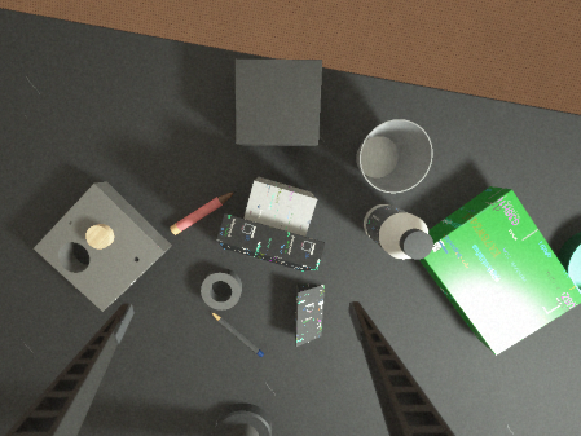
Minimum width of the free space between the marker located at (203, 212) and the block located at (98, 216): 2 centimeters
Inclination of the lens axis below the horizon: 80°
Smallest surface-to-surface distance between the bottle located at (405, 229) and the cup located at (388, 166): 2 centimeters
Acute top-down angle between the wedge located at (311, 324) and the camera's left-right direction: 88°
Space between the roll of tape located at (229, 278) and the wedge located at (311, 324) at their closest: 8 centimeters
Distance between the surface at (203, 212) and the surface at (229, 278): 10 centimeters
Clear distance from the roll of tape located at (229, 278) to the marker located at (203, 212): 7 centimeters
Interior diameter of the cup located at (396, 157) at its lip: 8 centimeters
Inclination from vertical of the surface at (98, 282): 90°
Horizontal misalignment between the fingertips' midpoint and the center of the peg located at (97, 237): 22 centimeters
